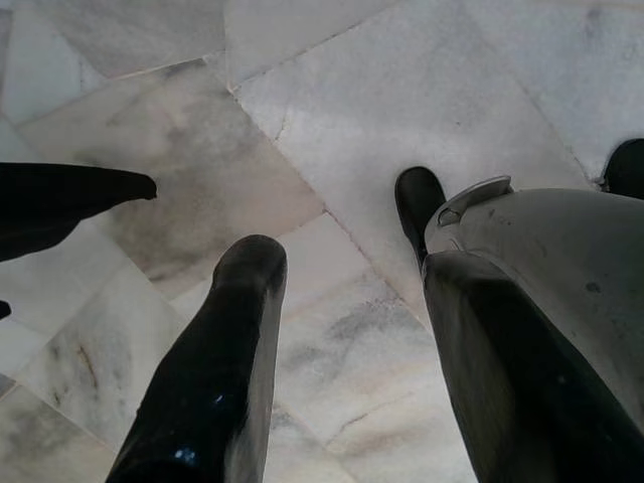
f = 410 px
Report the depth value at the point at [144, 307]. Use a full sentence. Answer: The range from the camera to the point at [144, 307] is 68.7 cm.
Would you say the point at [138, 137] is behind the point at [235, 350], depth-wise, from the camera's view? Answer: Yes.
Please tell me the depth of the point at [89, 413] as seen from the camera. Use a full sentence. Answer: The point at [89, 413] has a depth from the camera of 74.4 cm.
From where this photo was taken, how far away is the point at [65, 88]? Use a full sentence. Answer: Relative to the camera, the point at [65, 88] sits at a depth of 62.7 cm.
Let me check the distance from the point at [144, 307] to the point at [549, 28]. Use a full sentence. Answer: The straight-line distance between the point at [144, 307] and the point at [549, 28] is 73.7 cm.
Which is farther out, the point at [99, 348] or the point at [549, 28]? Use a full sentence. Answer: Ranking the point at [99, 348] and the point at [549, 28] by depth, the farther comes out as the point at [99, 348].
